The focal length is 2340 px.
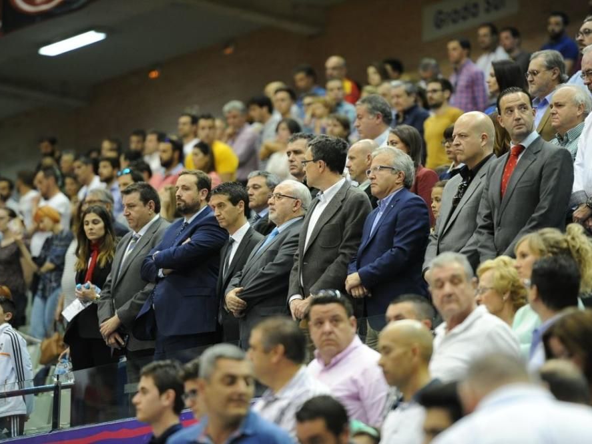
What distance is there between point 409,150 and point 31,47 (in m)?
16.8

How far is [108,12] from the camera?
29375 millimetres

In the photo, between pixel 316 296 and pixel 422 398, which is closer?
pixel 422 398

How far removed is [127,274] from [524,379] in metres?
10.5

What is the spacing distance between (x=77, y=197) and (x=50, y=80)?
475 inches

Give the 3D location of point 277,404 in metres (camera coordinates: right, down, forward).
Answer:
(-0.08, 0.79, 10.15)

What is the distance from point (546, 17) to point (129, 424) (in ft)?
47.8

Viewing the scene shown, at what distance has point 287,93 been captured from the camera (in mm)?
24844

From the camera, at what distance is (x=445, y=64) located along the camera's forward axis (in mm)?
30078

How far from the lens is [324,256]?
14.6m

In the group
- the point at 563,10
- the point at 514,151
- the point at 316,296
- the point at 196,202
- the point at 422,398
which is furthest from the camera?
the point at 563,10

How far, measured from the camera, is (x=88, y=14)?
96.8 ft

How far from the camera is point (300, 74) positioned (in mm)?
26906

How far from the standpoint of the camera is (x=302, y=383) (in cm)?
1014

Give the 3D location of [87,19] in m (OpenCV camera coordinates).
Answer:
(-2.67, -2.60, 30.02)

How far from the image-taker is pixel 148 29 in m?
33.2

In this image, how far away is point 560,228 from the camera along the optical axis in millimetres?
12938

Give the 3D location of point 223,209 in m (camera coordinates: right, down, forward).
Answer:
(-0.49, -0.08, 15.79)

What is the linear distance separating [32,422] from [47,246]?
7014 mm

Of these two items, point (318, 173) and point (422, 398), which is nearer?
point (422, 398)

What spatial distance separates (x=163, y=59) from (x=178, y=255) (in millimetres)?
21214

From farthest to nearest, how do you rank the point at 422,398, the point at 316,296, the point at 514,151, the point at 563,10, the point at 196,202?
1. the point at 563,10
2. the point at 196,202
3. the point at 514,151
4. the point at 316,296
5. the point at 422,398

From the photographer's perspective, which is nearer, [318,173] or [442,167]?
[318,173]
